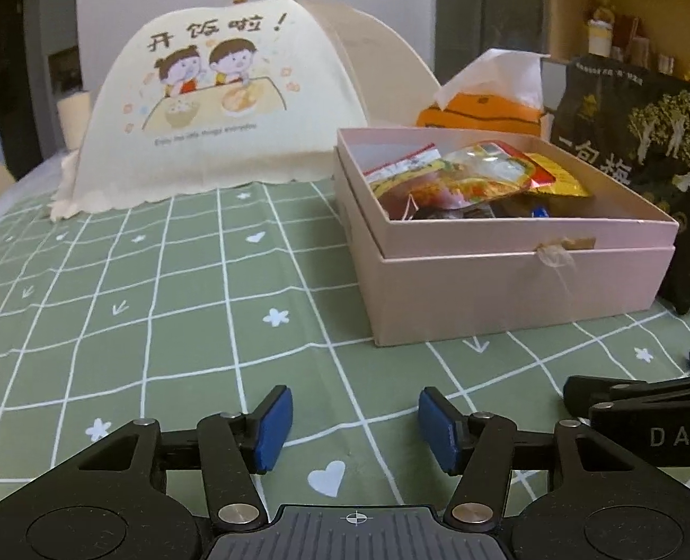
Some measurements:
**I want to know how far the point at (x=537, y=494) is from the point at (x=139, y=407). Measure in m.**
0.175

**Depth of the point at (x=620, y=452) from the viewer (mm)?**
68

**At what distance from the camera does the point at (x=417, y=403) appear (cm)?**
16.5

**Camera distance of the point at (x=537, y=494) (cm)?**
12.2

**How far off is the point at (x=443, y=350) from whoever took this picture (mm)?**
192

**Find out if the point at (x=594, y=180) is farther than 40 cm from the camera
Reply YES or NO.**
NO

